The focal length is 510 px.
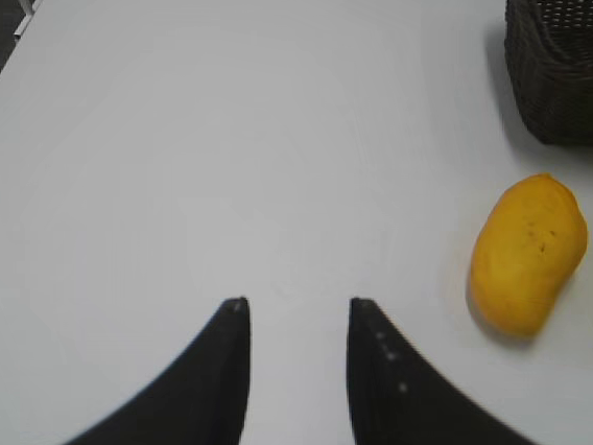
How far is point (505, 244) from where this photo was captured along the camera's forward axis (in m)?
0.335

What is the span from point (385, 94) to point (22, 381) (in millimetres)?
371

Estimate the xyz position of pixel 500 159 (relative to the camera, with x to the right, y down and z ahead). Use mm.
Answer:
(170, -53, 432)

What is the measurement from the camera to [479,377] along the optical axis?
0.329 meters

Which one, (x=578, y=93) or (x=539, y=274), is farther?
(x=578, y=93)

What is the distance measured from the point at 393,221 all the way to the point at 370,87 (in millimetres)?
156

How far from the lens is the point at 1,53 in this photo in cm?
179.8

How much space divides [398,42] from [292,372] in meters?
0.356

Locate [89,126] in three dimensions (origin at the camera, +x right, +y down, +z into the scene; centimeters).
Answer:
(-18.7, -8.6, 45.9)

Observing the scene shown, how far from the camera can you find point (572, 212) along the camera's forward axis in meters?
0.343

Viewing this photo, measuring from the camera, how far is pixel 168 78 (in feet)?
1.621

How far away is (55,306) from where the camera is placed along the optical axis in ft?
1.179

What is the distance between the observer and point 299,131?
17.87 inches

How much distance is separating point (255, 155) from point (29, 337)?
21.6 centimetres

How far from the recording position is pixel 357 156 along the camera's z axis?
0.435m

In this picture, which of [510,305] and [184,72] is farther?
[184,72]

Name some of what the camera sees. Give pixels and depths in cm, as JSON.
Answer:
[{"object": "mango", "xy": [527, 254], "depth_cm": 32.8}]

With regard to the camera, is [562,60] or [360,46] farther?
[360,46]
